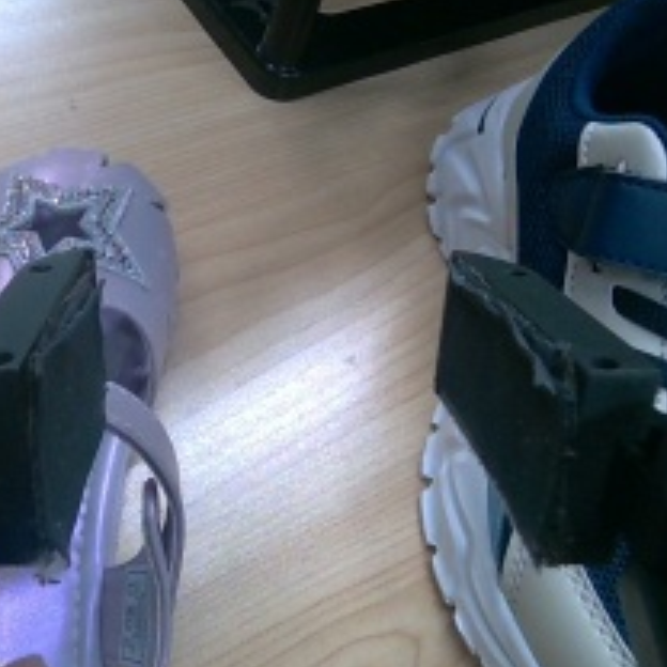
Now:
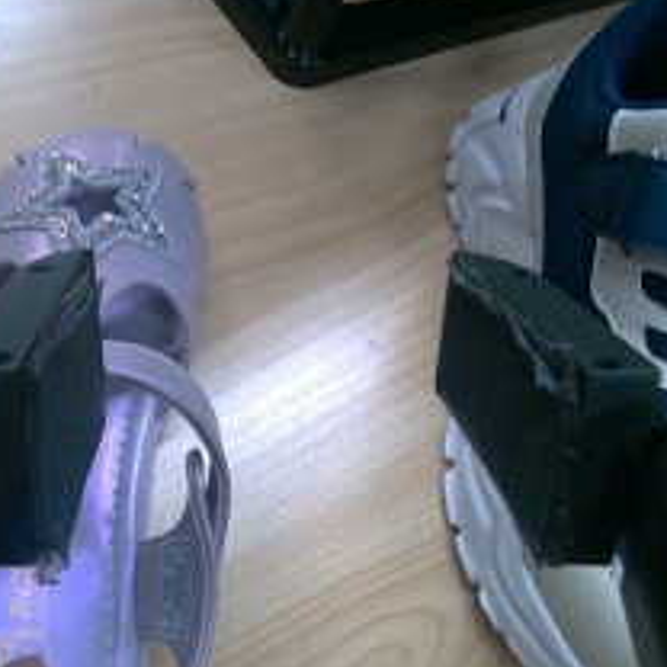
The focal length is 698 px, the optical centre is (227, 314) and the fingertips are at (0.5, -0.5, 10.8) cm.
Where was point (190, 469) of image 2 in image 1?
[146, 500]
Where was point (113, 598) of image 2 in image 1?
[78, 625]
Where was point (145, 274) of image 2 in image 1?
[108, 298]
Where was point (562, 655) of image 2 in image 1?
out of view
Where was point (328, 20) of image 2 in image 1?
[305, 32]
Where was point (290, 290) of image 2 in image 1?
[266, 307]
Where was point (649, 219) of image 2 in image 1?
[616, 236]
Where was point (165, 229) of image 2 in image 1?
[130, 251]
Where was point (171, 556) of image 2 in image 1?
[134, 584]
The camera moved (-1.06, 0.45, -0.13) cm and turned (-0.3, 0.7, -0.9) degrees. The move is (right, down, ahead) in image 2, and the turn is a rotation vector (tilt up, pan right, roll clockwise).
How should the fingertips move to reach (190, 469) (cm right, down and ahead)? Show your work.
Match in image 1: (146, 500)
Lens distortion: small
Without the rotation = (146, 500) rotated by (0.3, -0.7, 0.9) degrees = (135, 495)
Parallax in x = 135 - 190 = -55 px
Pixels from centre = 135 - 227 = -92 px
Depth = (focal length * move right - pixels from centre * move ahead) / parallax = (698 * (-1.06) - (-92) * (-0.13)) / (-55) = (-739.88 - 11.96) / (-55) = -751.84 / (-55) = 13.7 cm
Right of the camera = (x - centre x) * depth / focal length = (190 - 227) * 13.7 / 698 = -0.7 cm
Down from the camera = (y - centre y) * depth / focal length = (469 - 314) * 13.7 / 698 = 3.0 cm
Offset = (right, down, depth) - fingertips = (-0.7, 3.0, 13.7) - (0.5, -0.5, 10.8) = (-1.2, 3.5, 2.9) cm
Between the fingers? no
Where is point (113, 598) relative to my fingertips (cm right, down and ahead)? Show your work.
Match in image 1: (78, 625)
Lens distortion: small
Without the rotation = (78, 625) rotated by (0.3, -0.7, 0.9) degrees = (65, 619)
Parallax in x = 65 - 113 = -48 px
Pixels from centre = 65 - 227 = -162 px
Depth = (focal length * move right - pixels from centre * move ahead) / parallax = (698 * (-1.06) - (-162) * (-0.13)) / (-48) = (-739.88 - 21.06) / (-48) = -760.94 / (-48) = 15.9 cm
Right of the camera = (x - centre x) * depth / focal length = (113 - 227) * 15.9 / 698 = -2.6 cm
Down from the camera = (y - centre y) * depth / focal length = (598 - 314) * 15.9 / 698 = 6.5 cm
Offset = (right, down, depth) - fingertips = (-2.6, 6.5, 15.9) - (0.5, -0.5, 10.8) = (-3.1, 7.0, 5.1) cm
Between the fingers? no
